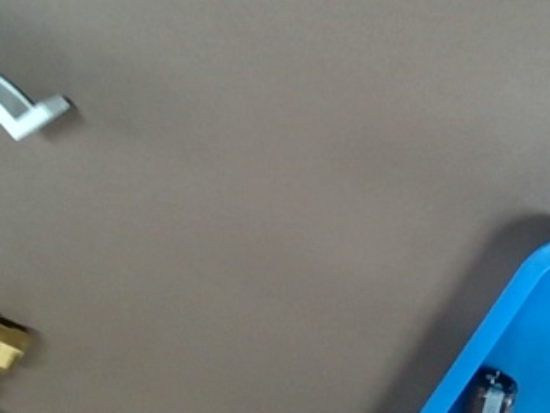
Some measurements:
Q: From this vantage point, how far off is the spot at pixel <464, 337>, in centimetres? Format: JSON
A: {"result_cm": 40.3}
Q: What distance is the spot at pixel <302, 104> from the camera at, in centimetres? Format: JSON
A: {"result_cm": 37.5}
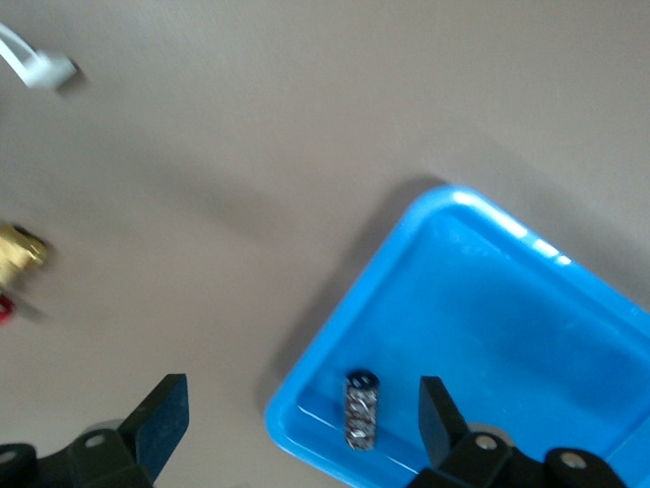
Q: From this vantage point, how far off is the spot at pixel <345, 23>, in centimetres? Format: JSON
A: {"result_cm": 27.6}
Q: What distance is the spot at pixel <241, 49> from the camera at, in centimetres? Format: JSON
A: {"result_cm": 28.0}
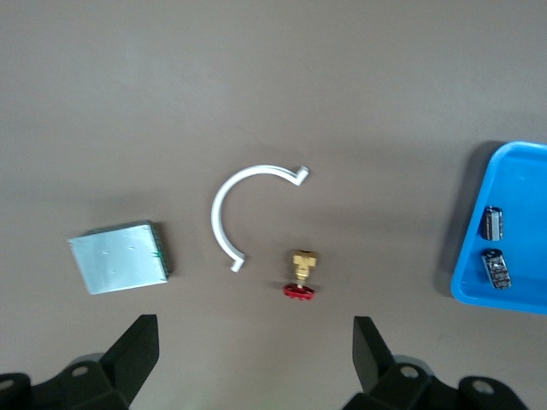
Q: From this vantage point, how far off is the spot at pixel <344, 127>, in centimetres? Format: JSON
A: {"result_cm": 49.3}
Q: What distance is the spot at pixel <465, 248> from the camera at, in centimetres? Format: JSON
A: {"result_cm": 50.8}
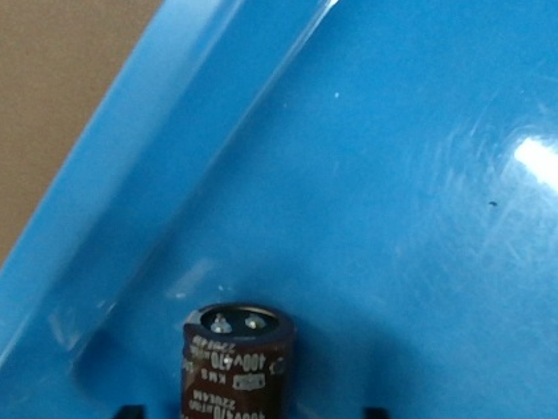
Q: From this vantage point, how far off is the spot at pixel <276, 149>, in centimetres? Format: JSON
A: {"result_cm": 13.9}
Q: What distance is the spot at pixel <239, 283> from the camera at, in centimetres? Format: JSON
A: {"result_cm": 14.8}
